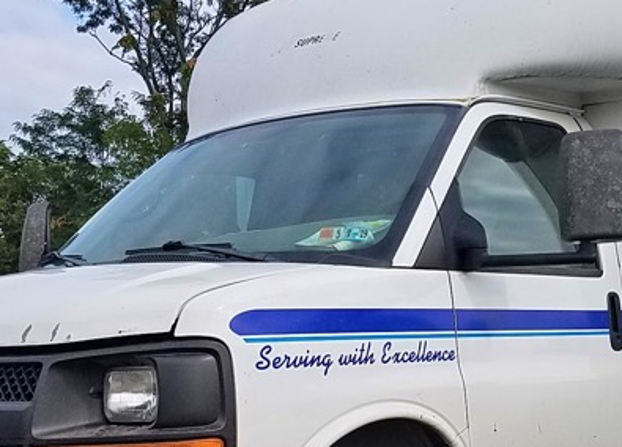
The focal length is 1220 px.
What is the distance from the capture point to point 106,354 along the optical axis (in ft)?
11.6

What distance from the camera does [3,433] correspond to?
3.60m

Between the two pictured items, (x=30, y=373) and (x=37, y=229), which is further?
(x=37, y=229)

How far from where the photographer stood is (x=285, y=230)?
453 centimetres

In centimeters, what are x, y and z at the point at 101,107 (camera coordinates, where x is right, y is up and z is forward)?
(-418, 231, 2496)

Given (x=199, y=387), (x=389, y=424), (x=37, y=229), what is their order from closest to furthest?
(x=199, y=387) → (x=389, y=424) → (x=37, y=229)

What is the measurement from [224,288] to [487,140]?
5.05 ft

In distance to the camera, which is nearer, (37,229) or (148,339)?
(148,339)

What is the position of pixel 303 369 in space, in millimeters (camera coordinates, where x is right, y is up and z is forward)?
(-24, -447, 3746)

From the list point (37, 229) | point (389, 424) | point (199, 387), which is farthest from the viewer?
point (37, 229)

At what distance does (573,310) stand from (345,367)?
128 centimetres

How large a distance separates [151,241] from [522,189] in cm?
148

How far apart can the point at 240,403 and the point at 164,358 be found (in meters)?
0.25

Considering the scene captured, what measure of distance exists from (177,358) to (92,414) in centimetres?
32

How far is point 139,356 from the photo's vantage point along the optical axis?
3.54m

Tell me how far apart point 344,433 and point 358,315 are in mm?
389

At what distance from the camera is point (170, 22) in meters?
18.0

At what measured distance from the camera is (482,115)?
4770 millimetres

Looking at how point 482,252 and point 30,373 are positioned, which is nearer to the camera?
point 30,373

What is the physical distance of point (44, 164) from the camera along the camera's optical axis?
2630cm

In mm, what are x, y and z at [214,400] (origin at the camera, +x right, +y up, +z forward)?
(-275, -508, 3508)

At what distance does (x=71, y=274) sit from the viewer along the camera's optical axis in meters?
4.34

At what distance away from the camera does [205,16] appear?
59.8ft
